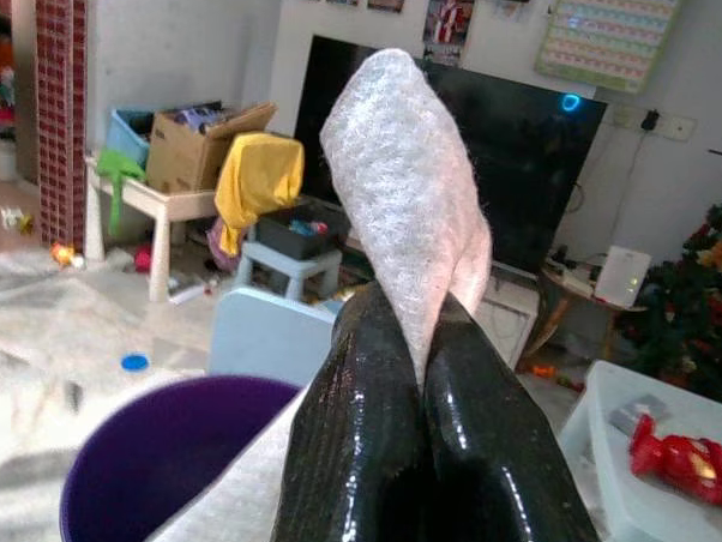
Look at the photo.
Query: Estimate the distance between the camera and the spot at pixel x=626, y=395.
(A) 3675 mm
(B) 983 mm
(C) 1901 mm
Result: (B)
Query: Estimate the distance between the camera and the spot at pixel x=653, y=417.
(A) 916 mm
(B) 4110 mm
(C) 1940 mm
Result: (A)
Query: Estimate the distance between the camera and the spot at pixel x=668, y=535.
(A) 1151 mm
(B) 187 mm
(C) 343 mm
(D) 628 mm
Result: (D)
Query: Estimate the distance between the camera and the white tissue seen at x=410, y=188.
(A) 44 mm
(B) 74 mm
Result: (B)
